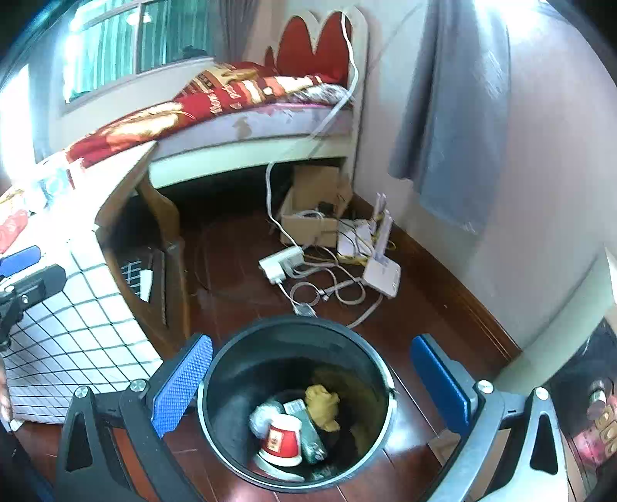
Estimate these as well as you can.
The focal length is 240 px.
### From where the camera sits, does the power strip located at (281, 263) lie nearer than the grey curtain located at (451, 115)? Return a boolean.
false

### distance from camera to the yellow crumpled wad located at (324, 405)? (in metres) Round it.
0.40 m from the camera.

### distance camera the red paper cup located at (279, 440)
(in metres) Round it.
Estimated at 0.32 m.

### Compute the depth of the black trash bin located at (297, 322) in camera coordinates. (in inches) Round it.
About 13 in.

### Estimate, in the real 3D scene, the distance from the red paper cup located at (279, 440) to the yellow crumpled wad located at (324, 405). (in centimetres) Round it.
~11 cm

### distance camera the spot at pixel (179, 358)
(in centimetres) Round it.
The depth is 8 cm.

